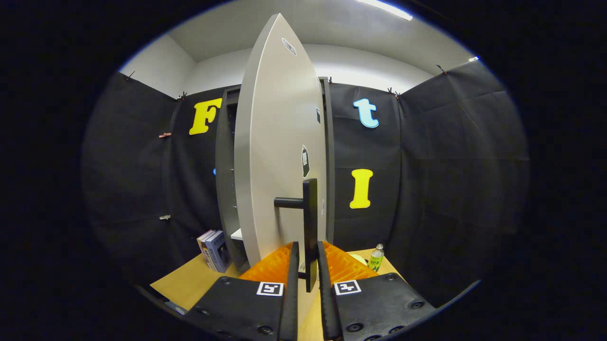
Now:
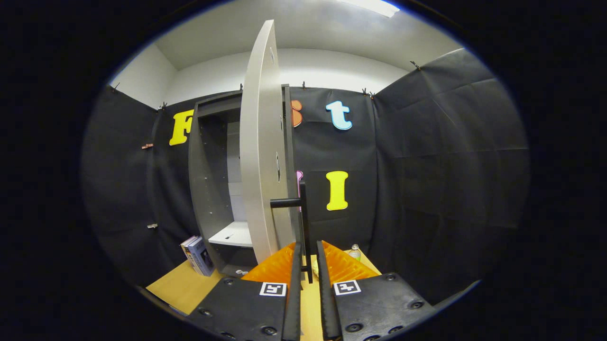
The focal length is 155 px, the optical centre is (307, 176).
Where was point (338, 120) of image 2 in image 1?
[365, 118]
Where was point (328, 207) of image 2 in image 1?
[351, 205]
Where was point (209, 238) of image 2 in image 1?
[232, 234]
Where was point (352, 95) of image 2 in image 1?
[378, 94]
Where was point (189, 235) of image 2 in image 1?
[205, 229]
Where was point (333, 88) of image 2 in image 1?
[359, 86]
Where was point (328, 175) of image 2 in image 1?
[353, 172]
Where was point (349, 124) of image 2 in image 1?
[376, 122]
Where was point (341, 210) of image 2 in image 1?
[363, 209]
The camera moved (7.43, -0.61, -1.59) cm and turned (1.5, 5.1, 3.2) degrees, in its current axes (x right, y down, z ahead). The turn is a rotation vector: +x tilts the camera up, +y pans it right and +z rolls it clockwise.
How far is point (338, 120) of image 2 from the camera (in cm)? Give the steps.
Match in image 1: (365, 118)
Lens distortion: too large to triangulate
Estimated depth ≈ 103.0 cm
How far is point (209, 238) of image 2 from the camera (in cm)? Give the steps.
Match in image 1: (232, 234)
Lens distortion: too large to triangulate
Estimated depth ≈ 48.1 cm
